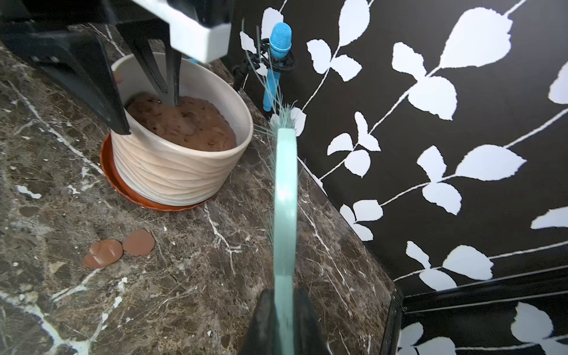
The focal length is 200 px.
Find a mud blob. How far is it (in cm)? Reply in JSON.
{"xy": [105, 252], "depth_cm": 29.3}
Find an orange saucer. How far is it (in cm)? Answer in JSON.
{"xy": [107, 159], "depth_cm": 34.2}
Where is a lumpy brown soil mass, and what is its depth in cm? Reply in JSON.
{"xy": [192, 124], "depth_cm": 35.7}
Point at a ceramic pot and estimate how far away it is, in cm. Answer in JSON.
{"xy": [174, 174], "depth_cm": 28.6}
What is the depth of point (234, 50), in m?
0.723
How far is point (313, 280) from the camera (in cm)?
47.2
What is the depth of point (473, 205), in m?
0.479
